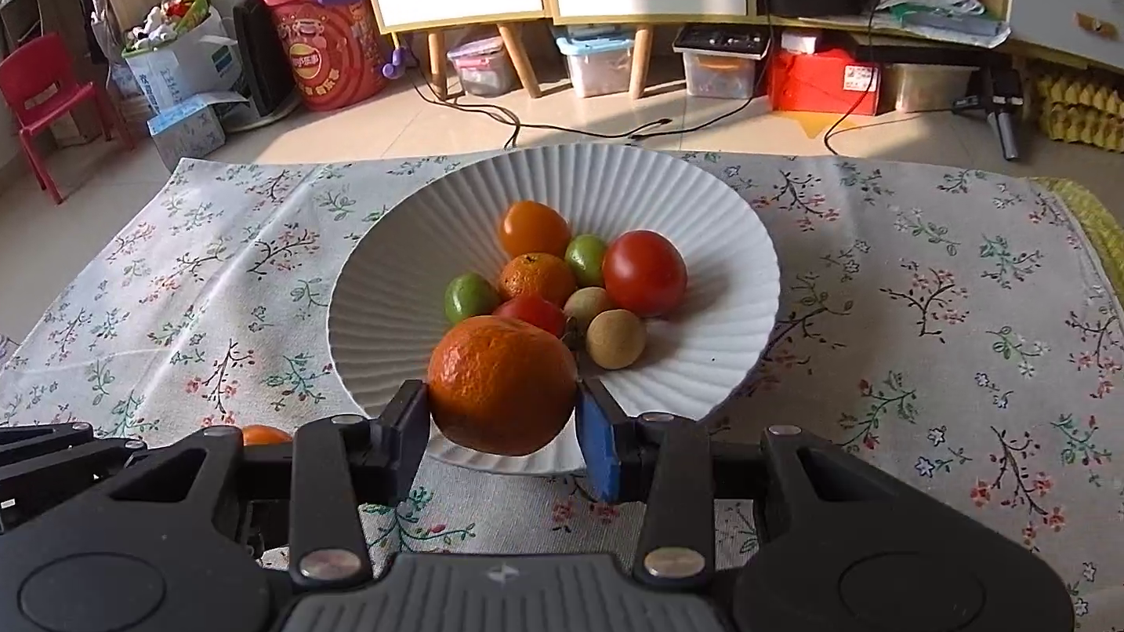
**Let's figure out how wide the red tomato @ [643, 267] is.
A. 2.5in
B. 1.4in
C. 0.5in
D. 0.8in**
B

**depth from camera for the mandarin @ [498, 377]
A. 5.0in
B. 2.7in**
A

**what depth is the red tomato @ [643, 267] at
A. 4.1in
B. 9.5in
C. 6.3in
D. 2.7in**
B

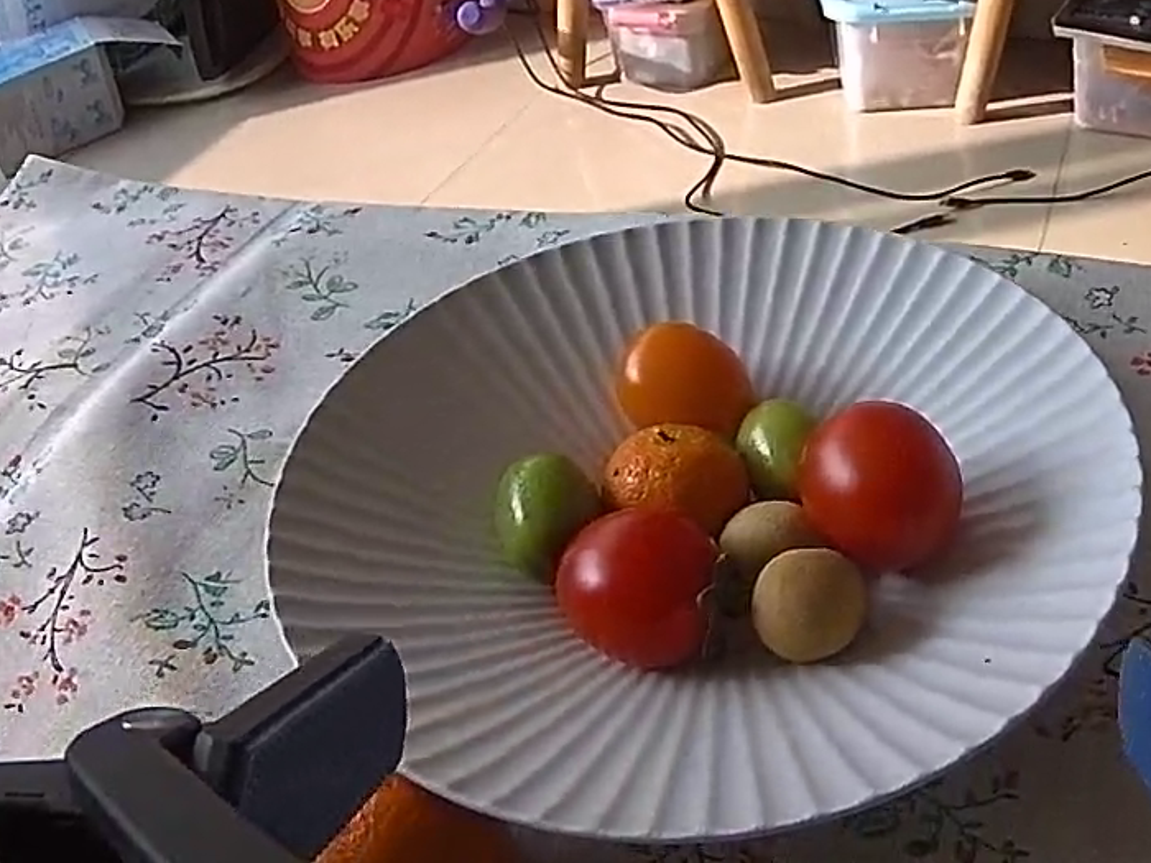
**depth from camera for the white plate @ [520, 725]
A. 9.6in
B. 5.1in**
A

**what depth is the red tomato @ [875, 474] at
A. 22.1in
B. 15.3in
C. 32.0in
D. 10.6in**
D

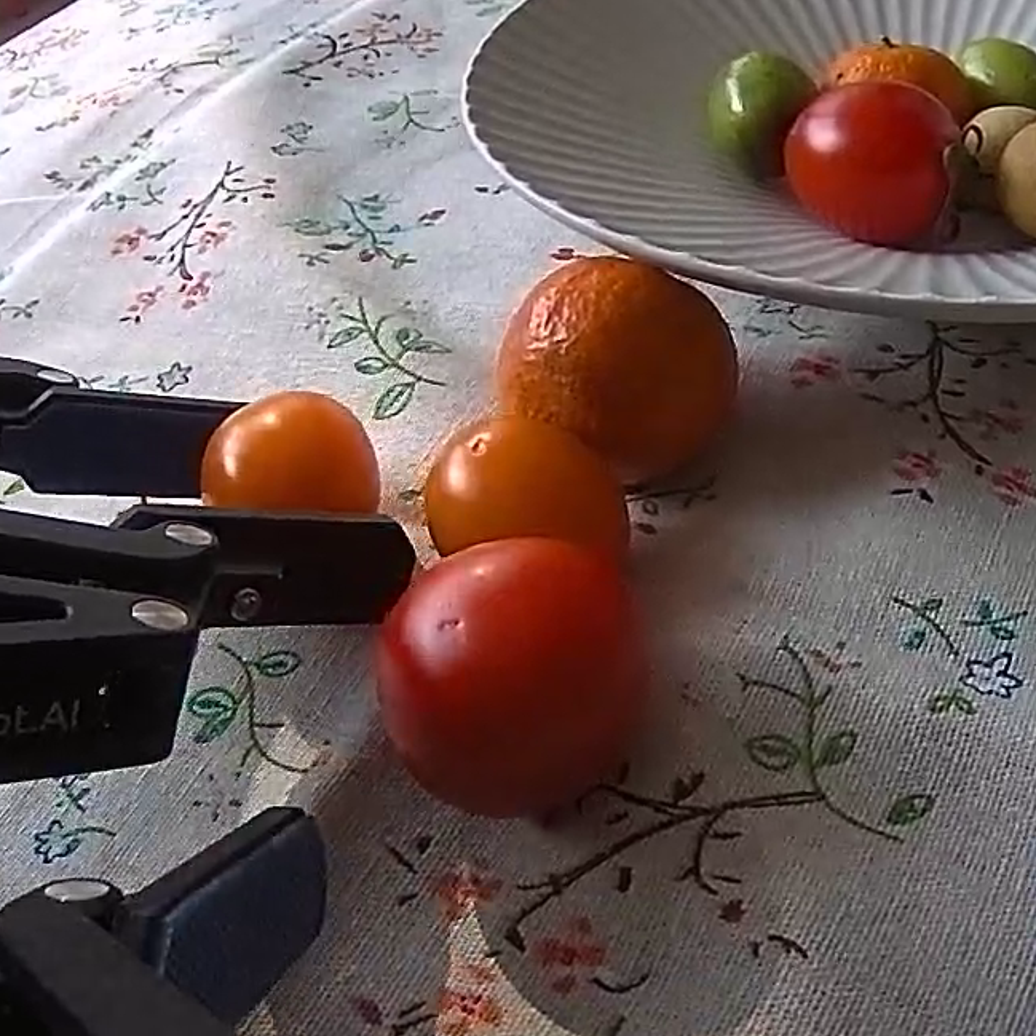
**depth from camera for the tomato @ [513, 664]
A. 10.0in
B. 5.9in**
B

